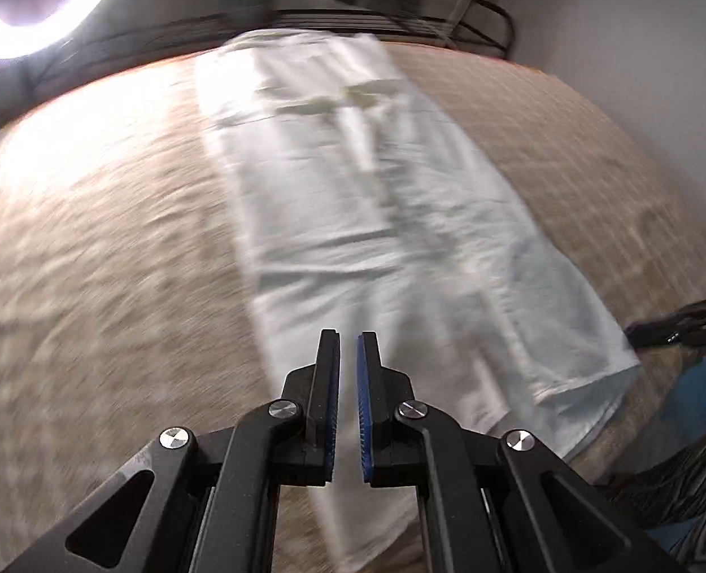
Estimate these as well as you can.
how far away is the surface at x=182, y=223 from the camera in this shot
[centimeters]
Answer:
20.7 cm.
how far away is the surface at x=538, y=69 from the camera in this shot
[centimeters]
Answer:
105.5 cm.
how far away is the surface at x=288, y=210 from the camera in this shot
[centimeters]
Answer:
21.9 cm.
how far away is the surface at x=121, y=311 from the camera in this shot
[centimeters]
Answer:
17.0 cm.
